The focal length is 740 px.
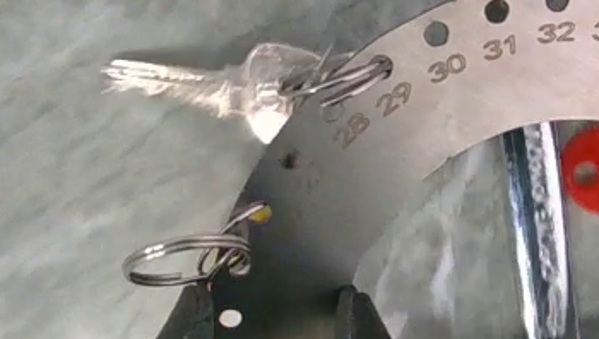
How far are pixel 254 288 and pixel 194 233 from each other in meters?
0.045

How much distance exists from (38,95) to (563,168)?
12.9cm

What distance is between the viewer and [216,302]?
0.481 feet

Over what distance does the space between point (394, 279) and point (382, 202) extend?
4.9cm

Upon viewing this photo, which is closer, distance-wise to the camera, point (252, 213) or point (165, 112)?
point (252, 213)

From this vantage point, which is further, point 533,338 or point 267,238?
point 533,338

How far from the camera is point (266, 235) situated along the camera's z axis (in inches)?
5.81

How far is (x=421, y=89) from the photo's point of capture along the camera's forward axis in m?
0.141

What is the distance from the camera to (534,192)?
185 millimetres

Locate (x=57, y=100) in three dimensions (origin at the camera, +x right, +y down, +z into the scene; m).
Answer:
(-0.058, -0.016, 0.179)

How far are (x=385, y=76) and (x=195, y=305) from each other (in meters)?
0.055

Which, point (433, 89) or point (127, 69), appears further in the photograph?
point (127, 69)

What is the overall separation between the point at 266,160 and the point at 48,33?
6.7 centimetres

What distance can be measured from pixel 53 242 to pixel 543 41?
0.413ft

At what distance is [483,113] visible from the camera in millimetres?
143

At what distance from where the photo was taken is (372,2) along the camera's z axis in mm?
174

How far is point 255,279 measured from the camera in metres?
0.148

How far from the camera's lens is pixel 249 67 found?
177 millimetres

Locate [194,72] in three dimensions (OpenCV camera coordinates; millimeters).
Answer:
(-25, -23, 178)

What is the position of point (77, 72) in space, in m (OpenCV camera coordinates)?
(-0.052, -0.023, 0.178)

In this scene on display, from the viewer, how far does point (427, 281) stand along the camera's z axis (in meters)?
0.192
